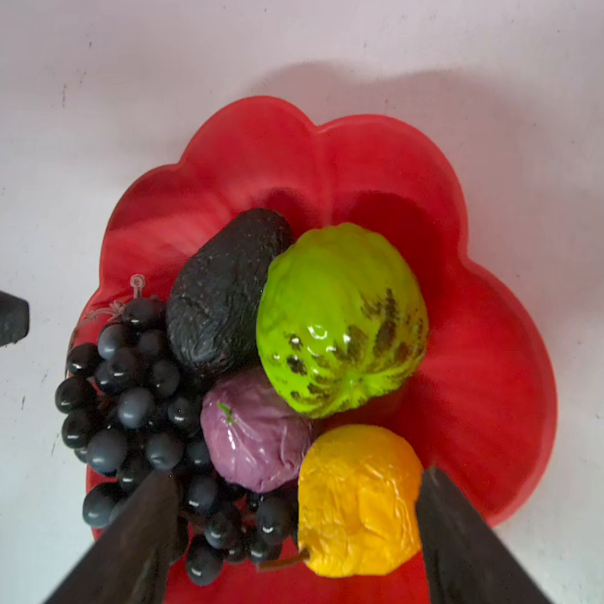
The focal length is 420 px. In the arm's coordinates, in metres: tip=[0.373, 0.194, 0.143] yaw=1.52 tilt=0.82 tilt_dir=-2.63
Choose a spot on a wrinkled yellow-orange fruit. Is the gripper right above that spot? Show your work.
Wrinkled yellow-orange fruit: at (361, 499)
Going straight down, the gripper lands at: (420, 413)
Gap right in the picture ≈ -0.014 m
Gap up in the picture ≈ -0.025 m
Picture right, in the arm's axes = (cos(yaw), sin(yaw)) = (cos(1.52), sin(1.52)) = (0.051, 0.999)
Picture up, in the arm's axes = (-sin(yaw), cos(yaw)) = (-0.999, 0.051)
Move = gap right × picture right + gap up × picture up = -0.014 × (0.051, 0.999) + (-0.025) × (-0.999, 0.051) = (0.024, -0.015) m
New position = tip + move = (0.373, 0.194) + (0.024, -0.015) = (0.397, 0.179) m
Distance to move = √(0.024² + (-0.015)²) = 0.028 m
Lined up (within 0.02 m)? 0.028 ≥ 0.02, so no
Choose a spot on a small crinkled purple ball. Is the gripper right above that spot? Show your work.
Small crinkled purple ball: at (251, 431)
Going straight down, the gripper lands at: (420, 413)
Gap right in the picture ≈ -0.065 m
Gap up in the picture ≈ -0.005 m
Picture right, in the arm's axes = (cos(yaw), sin(yaw)) = (cos(1.52), sin(1.52)) = (0.051, 0.999)
Picture up, in the arm's axes = (-sin(yaw), cos(yaw)) = (-0.999, 0.051)
Move = gap right × picture right + gap up × picture up = -0.065 × (0.051, 0.999) + (-0.005) × (-0.999, 0.051) = (0.002, -0.065) m
New position = tip + move = (0.373, 0.194) + (0.002, -0.065) = (0.375, 0.129) m
Distance to move = √(0.002² + (-0.065)²) = 0.065 m
Lined up (within 0.02 m)? 0.065 ≥ 0.02, so no
